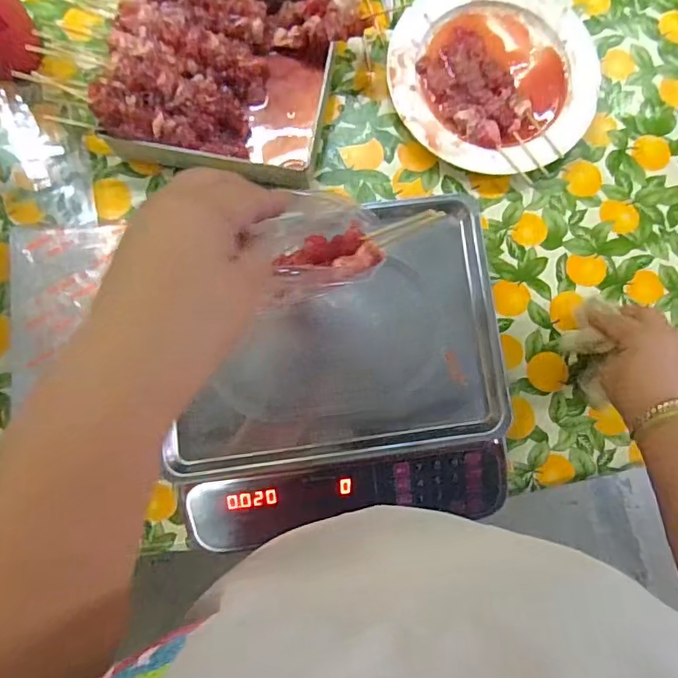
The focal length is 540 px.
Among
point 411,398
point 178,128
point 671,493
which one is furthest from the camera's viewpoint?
point 178,128

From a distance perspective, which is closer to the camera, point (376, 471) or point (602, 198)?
point (376, 471)

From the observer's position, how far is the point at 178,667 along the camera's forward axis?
19.6 centimetres

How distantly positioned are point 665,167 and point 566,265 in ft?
0.59

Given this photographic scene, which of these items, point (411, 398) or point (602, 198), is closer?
point (411, 398)

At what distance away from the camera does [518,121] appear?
2.066ft

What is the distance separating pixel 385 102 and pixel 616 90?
0.941 ft

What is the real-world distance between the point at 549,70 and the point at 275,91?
13.05 inches

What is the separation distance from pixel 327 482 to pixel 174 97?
1.459 feet

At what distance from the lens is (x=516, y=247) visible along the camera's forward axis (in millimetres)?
628

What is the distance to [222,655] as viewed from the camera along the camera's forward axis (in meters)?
0.20

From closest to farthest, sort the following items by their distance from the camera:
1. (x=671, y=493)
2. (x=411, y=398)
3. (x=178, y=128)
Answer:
1. (x=671, y=493)
2. (x=411, y=398)
3. (x=178, y=128)

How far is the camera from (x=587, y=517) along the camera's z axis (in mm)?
1192

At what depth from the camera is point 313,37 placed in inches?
25.35

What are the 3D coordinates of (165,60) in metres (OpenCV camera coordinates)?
(-0.182, -0.295, 0.617)

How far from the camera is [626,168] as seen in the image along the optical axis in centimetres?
64.1

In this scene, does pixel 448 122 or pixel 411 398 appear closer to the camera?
pixel 411 398

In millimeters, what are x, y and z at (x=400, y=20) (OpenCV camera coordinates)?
(76, -376, 662)

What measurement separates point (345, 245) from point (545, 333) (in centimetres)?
32.3

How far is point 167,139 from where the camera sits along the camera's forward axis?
2.038 ft

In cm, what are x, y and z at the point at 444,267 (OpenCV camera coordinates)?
(10.3, -6.8, 52.1)

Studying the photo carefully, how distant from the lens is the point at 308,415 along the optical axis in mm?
529

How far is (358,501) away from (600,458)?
28.1 centimetres
